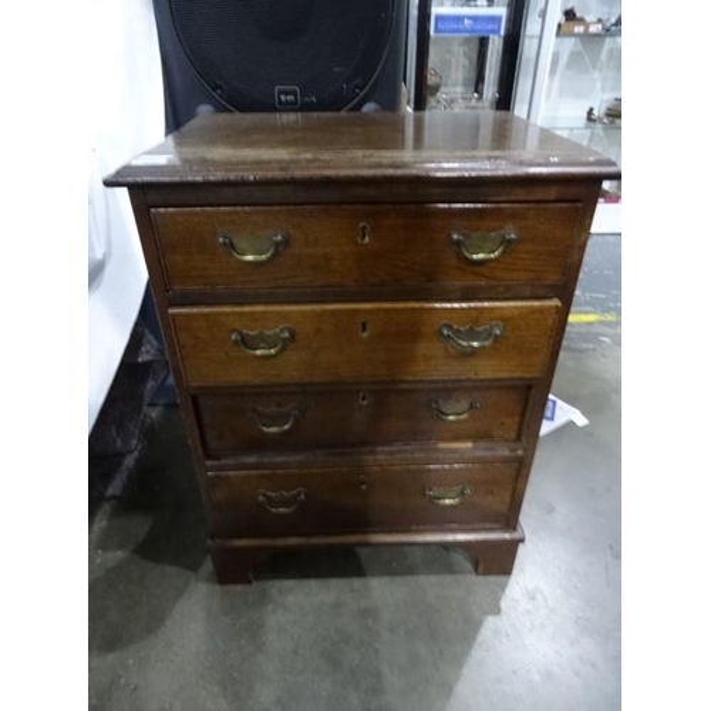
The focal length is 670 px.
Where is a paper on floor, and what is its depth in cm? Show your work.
Pixel: (560, 415)
Opposite edges: (543, 417), (582, 414)
Apparent size = √((582 - 543)² + (417 - 414)²) = 39 px
True size ≈ 8.7 cm
Depth = focal length · true size / apparent size = 670 · 8.7 / 39 = 149.5 cm
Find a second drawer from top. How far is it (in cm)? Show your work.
Pixel: (364, 341)
Opposite edges: (179, 347), (552, 336)
Apparent size = √((552 - 179)² + (347 - 336)²) = 373 px
True size ≈ 50.3 cm
Depth = focal length · true size / apparent size = 670 · 50.3 / 373 = 90.4 cm
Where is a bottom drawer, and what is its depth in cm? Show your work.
Pixel: (363, 499)
Opposite edges: (215, 505), (511, 494)
Apparent size = √((511 - 215)² + (505 - 494)²) = 296 px
True size ≈ 47.1 cm
Depth = focal length · true size / apparent size = 670 · 47.1 / 296 = 106.6 cm
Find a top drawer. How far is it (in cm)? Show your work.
Pixel: (366, 246)
Opposite edges: (161, 246), (570, 242)
Apparent size = √((570 - 161)² + (246 - 242)²) = 409 px
True size ≈ 51.4 cm
Depth = focal length · true size / apparent size = 670 · 51.4 / 409 = 84.2 cm
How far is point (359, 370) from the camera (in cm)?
93.3
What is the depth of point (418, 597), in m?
1.132
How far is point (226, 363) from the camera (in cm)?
91.2
